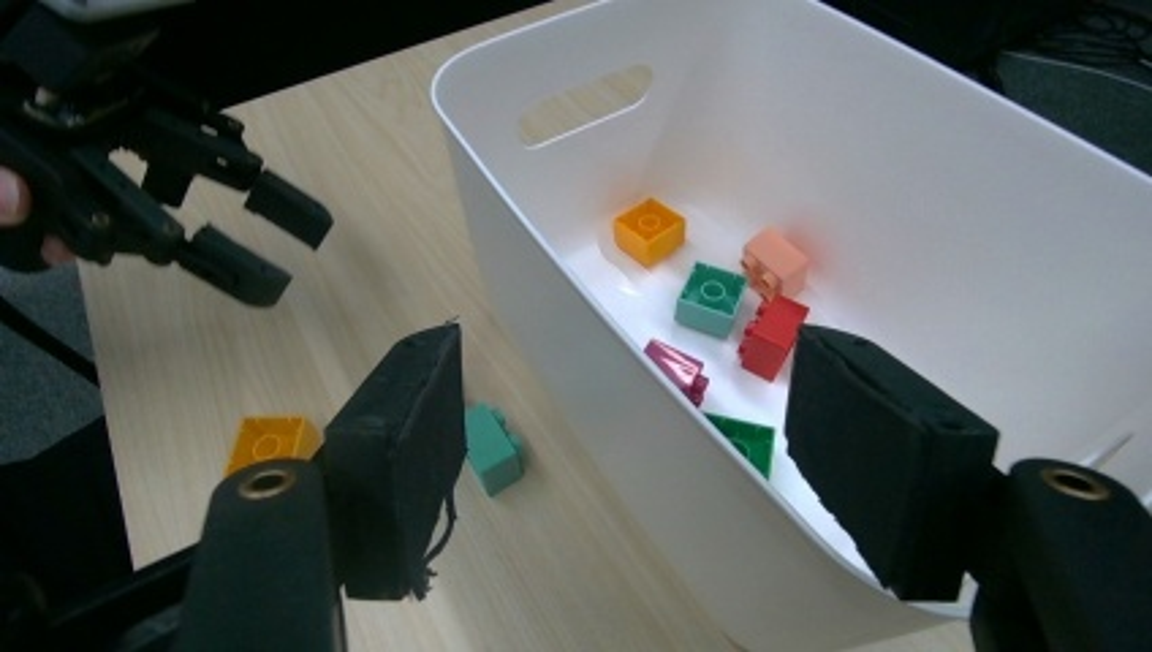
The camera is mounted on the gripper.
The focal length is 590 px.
### Could you tell me whether the orange brick near (648, 229) would fit into a gap 80 millimetres wide?
Yes.

### Of the orange brick near (648, 229) and the white bin near (873, 164), which sits deeper in the scene?
The orange brick.

